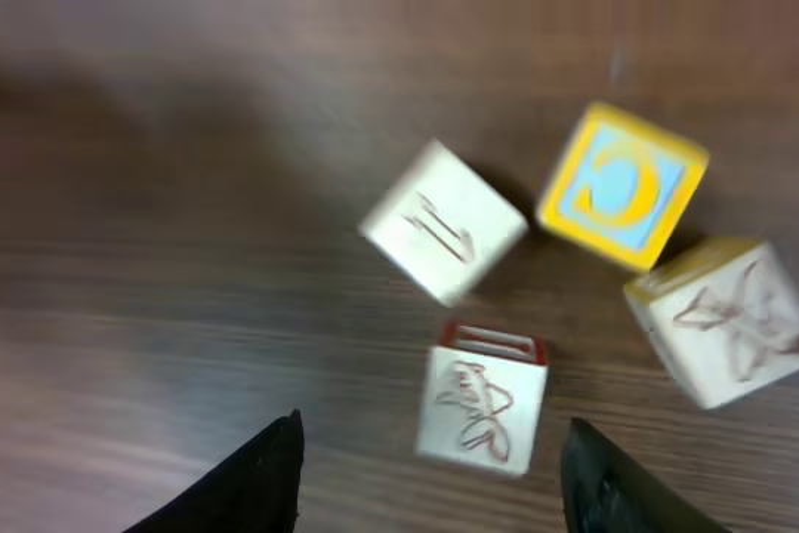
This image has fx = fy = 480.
Please tell me how far I should go up or down in the gripper's frame to center on the circle near [622, 185]. 0.041 metres up.
left/right distance from the fingertips to the circle near [622, 185] 0.045 metres to the right.
how far is the red-edged cube near [480, 400] away from the gripper tips Approximately 0.032 metres.
What advance is still needed to bring the fingertips level with the circle near [622, 185]? Approximately 0.039 metres.
